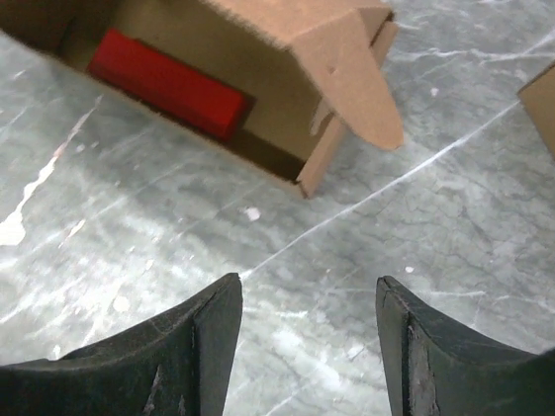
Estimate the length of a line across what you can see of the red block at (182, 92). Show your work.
Actual span ≈ 8.8 cm
Edges: (97, 49), (240, 121)
Span in pixels = √((240 − 97)² + (121 − 49)²) = 160 px
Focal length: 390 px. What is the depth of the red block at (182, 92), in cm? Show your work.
Depth = focal length × actual span / span in pixels = 390 × 8.8 / 160 = 21.5 cm
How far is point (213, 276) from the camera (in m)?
0.230
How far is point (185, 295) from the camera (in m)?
0.229
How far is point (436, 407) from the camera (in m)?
0.074
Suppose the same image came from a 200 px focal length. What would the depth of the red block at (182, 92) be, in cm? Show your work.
Depth = focal length × actual span / span in pixels = 200 × 8.8 / 160 = 11.0 cm
